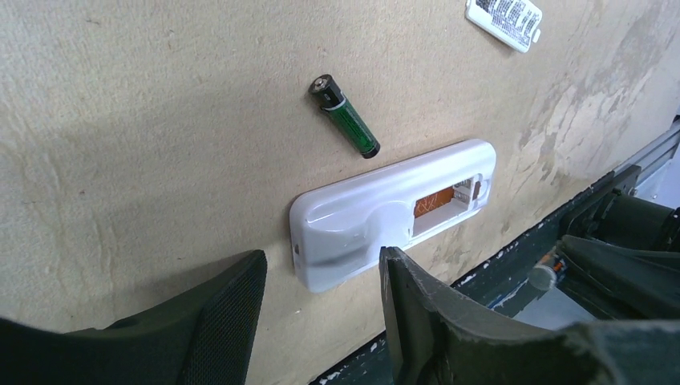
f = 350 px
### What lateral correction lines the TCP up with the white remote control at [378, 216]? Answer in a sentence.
The left-right offset of the white remote control at [378, 216] with respect to the end effector is 0.9 inches to the right.

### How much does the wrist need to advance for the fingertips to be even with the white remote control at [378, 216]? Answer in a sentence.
For the fingertips to be even with the white remote control at [378, 216], the arm must advance 0.7 inches.

